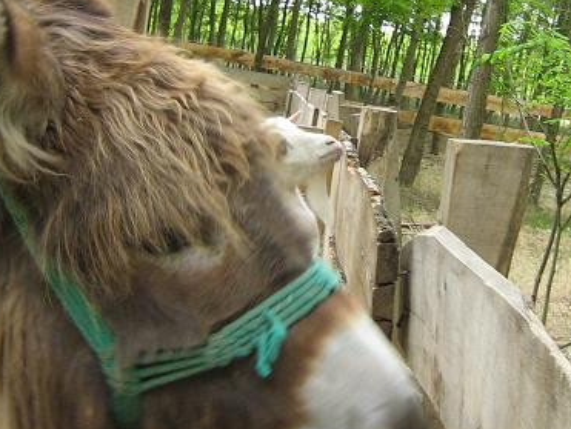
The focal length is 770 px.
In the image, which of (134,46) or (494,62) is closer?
(134,46)

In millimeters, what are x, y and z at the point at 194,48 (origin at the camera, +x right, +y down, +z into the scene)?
(-1548, -2849, 13115)

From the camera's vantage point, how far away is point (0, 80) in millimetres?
1479

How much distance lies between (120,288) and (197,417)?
0.98 ft

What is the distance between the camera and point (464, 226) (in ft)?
7.99

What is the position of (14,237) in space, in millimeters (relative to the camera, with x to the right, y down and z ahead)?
(-548, 44, 1630)

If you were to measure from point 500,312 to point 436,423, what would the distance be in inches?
41.0

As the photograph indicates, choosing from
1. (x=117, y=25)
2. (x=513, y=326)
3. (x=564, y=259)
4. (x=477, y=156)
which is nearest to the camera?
(x=513, y=326)

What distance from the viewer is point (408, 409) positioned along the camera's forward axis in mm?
1459

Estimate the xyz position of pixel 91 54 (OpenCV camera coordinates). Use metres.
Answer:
(-0.42, -0.35, 1.70)

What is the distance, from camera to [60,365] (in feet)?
5.30

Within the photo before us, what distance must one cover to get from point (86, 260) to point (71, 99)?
1.10 ft

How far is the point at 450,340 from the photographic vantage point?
2.05 meters

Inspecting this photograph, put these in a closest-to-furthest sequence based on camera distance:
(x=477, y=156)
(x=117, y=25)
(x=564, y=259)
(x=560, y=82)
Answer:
(x=117, y=25)
(x=477, y=156)
(x=560, y=82)
(x=564, y=259)

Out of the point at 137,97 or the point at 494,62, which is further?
the point at 494,62

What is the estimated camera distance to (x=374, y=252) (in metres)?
2.66

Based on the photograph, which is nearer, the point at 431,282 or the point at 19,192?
the point at 19,192

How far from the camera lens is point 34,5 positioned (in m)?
1.85

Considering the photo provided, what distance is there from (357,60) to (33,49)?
22.9m

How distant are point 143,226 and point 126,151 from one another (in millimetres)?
163

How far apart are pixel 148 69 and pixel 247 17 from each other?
29.3 m

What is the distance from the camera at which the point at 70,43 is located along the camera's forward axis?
1691mm

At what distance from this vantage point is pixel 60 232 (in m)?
1.56
